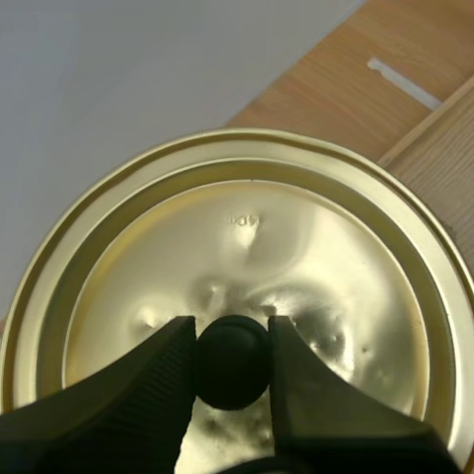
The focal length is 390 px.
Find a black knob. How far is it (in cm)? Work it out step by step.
Location: (232, 370)
Endpoints: (231, 315), (231, 410)
Size in pixels = 410 - 315 = 95 px
Real size ≈ 2.8 cm
Depth = focal length * real size / size in pixels = 390 * 2.8 / 95 = 11.5 cm
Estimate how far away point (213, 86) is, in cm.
40.3
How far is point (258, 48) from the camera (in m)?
0.405
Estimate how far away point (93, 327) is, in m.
0.148
